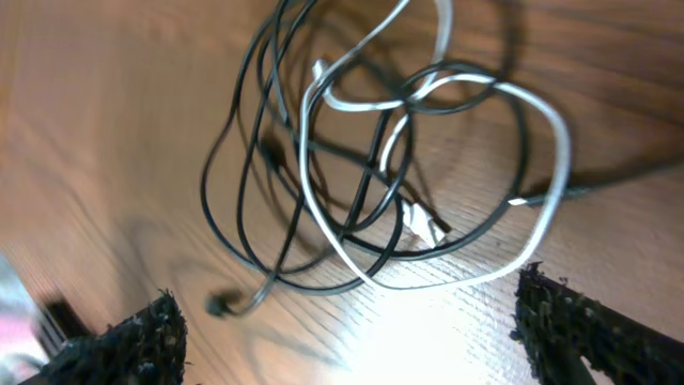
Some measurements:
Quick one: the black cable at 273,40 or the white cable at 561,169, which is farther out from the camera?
black cable
